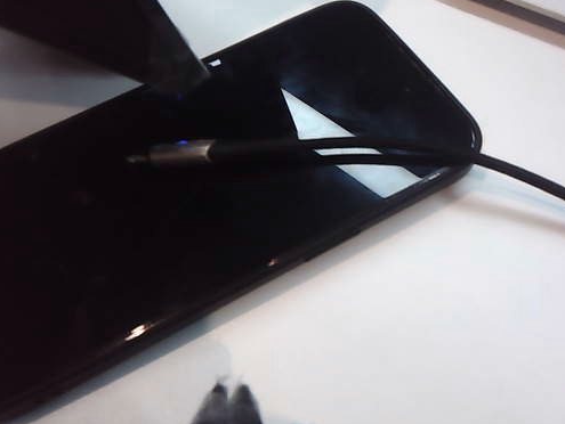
Query: Roughly how far is the charger plug located at column 179, row 154 from the surface at column 539, row 326 in the actual scene? Give it in mm. A rough figure will do.
Result: The Euclidean distance from the charger plug located at column 179, row 154 to the surface at column 539, row 326 measures 109 millimetres.
Query: Guess how far the surface at column 308, row 214 is from the lens. Give it in mm. A rough figure will do.
Result: Looking through the camera, the surface at column 308, row 214 is about 145 millimetres away.
Query: Say which is nearer to the lens: the charger plug located at column 179, row 154 or the surface at column 212, row 57.
Result: Out of the charger plug located at column 179, row 154 and the surface at column 212, row 57, closest to the camera is the charger plug located at column 179, row 154.
Query: The surface at column 308, row 214 and the surface at column 403, row 343: distance? Give it in mm. A rough figure will do.
Result: The vector from the surface at column 308, row 214 to the surface at column 403, row 343 has a length of 42 millimetres.
Query: Please give distance of the surface at column 29, row 133 from the surface at column 56, row 266. Give it in mm. A rough figure will do.
Result: Going straight from the surface at column 29, row 133 to the surface at column 56, row 266 covers 61 millimetres.
Query: Please report the distance between the lens and the surface at column 317, row 145. Give it in mm. A rough figure will do.
Result: Measured from the camera, the surface at column 317, row 145 is 153 millimetres away.
